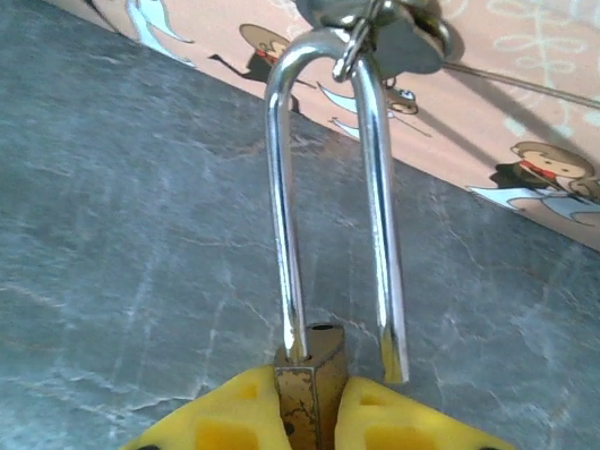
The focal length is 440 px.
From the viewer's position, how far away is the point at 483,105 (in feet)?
0.226

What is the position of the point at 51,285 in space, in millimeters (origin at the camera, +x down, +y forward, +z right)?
(16, 116, -64)

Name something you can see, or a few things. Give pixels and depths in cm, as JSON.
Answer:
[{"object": "small brass padlock", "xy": [315, 361], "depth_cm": 7.7}]

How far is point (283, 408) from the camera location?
75 mm

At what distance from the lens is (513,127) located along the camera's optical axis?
7.0 centimetres

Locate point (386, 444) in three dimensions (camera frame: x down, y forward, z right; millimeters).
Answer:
(36, 70, 14)

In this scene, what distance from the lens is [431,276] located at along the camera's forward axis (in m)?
0.111

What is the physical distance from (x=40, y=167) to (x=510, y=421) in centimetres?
13.8

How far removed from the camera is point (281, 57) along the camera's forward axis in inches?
2.67

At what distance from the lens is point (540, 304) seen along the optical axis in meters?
0.108

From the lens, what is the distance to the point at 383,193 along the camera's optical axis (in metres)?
0.063

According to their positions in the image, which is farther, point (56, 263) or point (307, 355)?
point (56, 263)

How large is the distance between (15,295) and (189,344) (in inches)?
1.87

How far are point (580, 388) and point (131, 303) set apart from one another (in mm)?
114

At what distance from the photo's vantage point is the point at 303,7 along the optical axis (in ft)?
0.204

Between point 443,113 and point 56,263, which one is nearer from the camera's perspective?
point 443,113

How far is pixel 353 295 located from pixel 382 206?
0.052 meters

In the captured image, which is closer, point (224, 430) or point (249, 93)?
point (224, 430)
